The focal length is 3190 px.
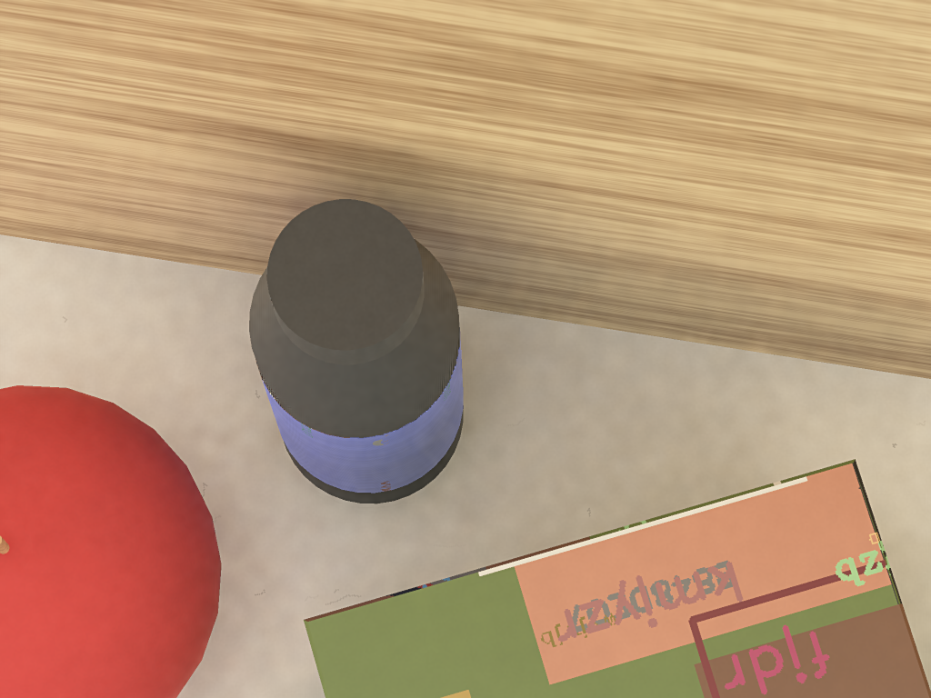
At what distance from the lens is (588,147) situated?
605 mm

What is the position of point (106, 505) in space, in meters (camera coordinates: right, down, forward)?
(-0.075, 0.033, 0.667)

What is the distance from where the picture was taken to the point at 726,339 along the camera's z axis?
73.9 centimetres

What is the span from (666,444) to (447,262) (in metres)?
0.07

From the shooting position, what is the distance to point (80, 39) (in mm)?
590

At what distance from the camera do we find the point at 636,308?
724mm

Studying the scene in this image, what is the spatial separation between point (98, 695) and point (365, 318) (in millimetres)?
113

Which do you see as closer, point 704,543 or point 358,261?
point 358,261

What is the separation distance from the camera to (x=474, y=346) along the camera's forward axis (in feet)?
2.45

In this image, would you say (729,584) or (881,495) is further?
(881,495)

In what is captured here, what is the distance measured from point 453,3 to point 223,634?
23.9 cm

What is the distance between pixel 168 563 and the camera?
673 millimetres

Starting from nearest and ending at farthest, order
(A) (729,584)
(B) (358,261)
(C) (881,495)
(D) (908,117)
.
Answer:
1. (D) (908,117)
2. (B) (358,261)
3. (A) (729,584)
4. (C) (881,495)

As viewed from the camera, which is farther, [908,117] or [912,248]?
[912,248]

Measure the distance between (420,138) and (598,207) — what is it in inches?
1.85

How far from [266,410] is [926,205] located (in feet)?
0.65

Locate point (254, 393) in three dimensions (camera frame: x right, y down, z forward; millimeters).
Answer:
(-49, 10, 745)

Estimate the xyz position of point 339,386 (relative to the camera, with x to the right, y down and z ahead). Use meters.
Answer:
(-0.025, 0.007, 0.635)

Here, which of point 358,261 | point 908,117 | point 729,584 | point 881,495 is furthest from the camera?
point 881,495

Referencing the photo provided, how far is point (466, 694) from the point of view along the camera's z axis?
65.0 cm

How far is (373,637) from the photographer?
652mm

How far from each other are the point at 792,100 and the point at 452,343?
0.388 feet

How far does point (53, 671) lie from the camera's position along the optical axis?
662mm
